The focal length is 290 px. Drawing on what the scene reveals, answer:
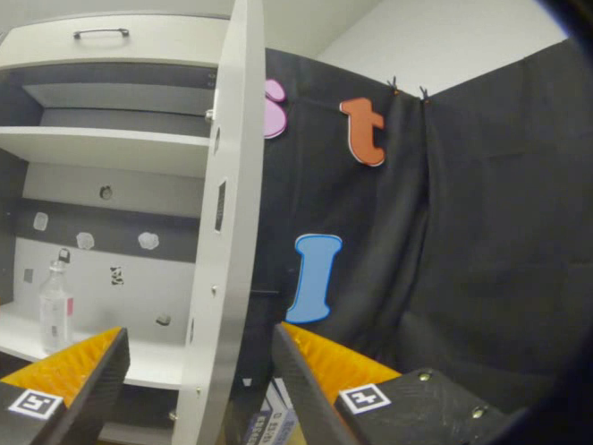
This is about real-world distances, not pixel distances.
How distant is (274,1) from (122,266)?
5.750 ft

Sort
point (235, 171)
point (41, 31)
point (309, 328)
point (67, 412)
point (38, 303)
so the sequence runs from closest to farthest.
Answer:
point (67, 412), point (235, 171), point (41, 31), point (38, 303), point (309, 328)

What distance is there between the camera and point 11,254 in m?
0.445

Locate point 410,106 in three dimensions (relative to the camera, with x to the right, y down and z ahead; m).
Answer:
(0.474, -0.474, 0.965)

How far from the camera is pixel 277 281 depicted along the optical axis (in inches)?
31.59

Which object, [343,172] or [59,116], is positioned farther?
[343,172]

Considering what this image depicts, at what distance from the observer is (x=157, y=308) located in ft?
2.060

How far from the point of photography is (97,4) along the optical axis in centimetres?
90.0

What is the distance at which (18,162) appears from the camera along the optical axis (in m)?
0.427

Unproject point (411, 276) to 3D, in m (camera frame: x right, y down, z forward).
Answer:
(0.401, 0.198, 0.903)

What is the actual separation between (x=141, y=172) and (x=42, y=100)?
1.154 ft

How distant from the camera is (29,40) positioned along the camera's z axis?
257 millimetres

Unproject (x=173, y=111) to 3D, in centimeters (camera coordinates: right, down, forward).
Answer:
(-28.1, -31.0, 59.6)

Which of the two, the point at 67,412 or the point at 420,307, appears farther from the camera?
the point at 420,307

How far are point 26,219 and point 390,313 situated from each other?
115.5 centimetres

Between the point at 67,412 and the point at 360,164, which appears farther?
the point at 360,164

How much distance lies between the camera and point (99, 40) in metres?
0.322

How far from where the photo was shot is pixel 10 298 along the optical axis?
1.437ft

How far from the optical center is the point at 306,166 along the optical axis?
0.810m

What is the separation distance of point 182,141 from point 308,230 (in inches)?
19.56

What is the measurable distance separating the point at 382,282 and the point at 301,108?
0.650m

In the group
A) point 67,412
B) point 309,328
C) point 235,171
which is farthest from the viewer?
point 309,328

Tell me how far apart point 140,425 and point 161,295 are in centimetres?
40.4
